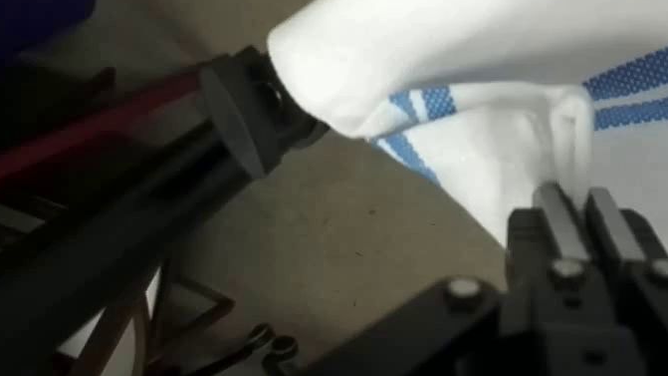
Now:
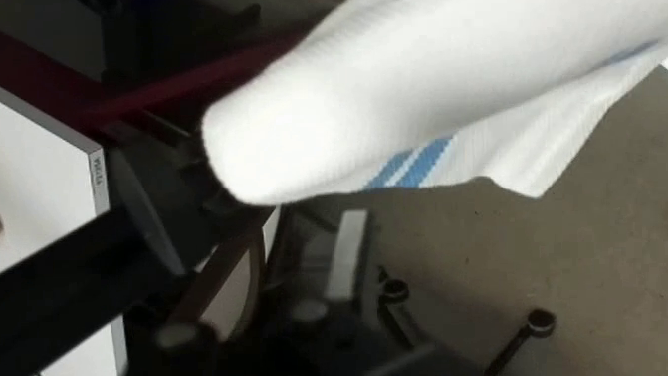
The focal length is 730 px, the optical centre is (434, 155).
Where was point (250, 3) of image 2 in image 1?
[103, 67]
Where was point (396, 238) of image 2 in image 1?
[280, 292]
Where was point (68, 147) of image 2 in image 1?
out of view
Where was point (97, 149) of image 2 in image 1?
out of view
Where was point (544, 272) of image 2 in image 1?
hidden
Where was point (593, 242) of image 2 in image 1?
[476, 265]
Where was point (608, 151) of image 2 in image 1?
hidden
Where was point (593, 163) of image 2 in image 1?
hidden
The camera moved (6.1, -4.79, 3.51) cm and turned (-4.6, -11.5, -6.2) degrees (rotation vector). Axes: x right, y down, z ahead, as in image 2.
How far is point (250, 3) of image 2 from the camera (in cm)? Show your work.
Same point in image 1: (103, 67)
Lens distortion: small
Corrected for the turn = (103, 67) rotated by (4.6, 11.5, 6.2) degrees = (277, -11)
Disparity in x = 277 - 250 = 27 px
Pixels from centre = 277 - 434 = -157 px
Depth = (focal length * move right - pixels from centre * move ahead) / disparity = (730 * 6.1 - (-157) * 3.51) / 27 = (4453 - (-551.07)) / 27 = 5004.07 / 27 = 185.3 cm
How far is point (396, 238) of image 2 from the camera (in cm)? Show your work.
Same point in image 1: (280, 292)
Lens distortion: small
Corrected for the turn = (280, 292) rotated by (4.6, 11.5, 6.2) degrees = (419, 221)
Disparity in x = 419 - 396 = 23 px
Pixels from centre = 419 - 434 = -15 px
Depth = (focal length * move right - pixels from centre * move ahead) / disparity = (730 * 6.1 - (-15) * 3.51) / 23 = (4453 - (-52.65)) / 23 = 4505.65 / 23 = 195.9 cm
